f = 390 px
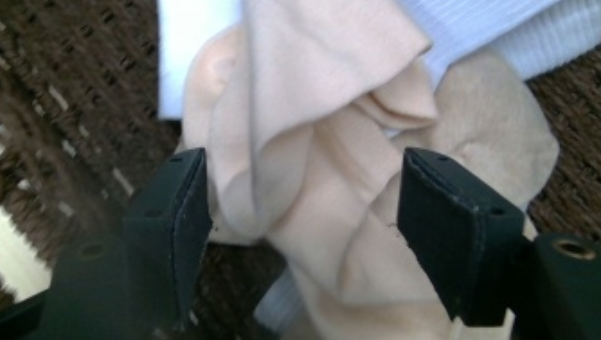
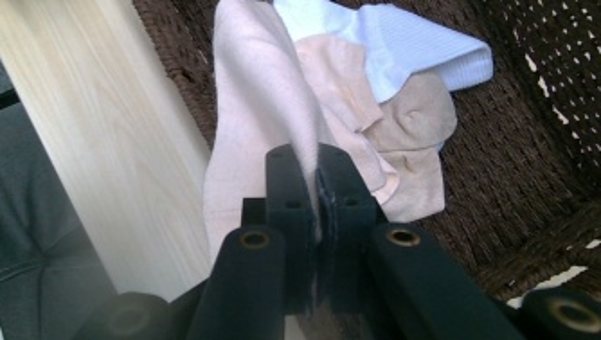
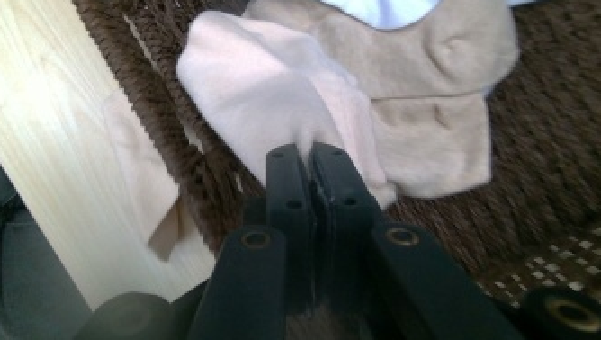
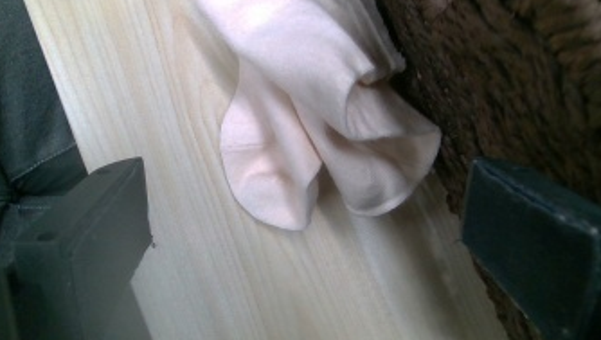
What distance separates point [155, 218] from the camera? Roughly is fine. 185 mm
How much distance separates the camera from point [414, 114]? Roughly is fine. 168 mm
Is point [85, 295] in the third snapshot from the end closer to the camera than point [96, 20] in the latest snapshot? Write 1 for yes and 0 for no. 0
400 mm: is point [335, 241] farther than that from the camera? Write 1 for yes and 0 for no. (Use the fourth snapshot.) 0
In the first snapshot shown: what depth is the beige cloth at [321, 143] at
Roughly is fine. 143 mm
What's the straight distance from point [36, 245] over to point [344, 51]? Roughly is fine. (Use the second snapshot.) 419 mm
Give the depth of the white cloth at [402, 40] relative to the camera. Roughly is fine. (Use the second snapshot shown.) 321 mm
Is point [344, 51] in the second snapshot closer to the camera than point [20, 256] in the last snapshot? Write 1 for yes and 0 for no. 0
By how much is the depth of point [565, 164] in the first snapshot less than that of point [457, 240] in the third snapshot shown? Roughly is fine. 78 mm
